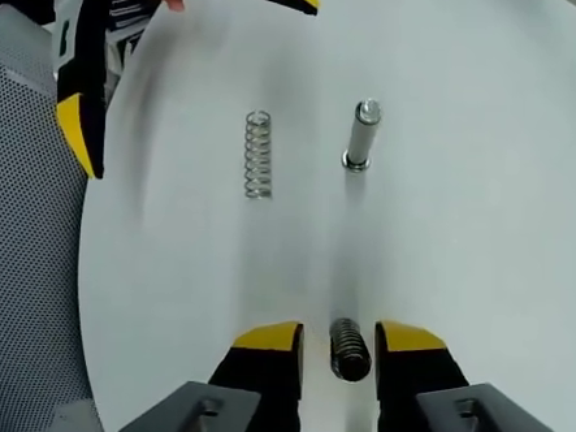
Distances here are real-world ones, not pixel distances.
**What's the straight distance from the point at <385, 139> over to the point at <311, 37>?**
0.107 m.

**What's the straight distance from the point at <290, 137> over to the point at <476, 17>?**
0.236 m.

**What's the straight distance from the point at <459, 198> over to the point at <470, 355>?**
0.101 m.

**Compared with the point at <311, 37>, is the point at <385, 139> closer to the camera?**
Yep.

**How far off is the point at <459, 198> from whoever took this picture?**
0.146 m.

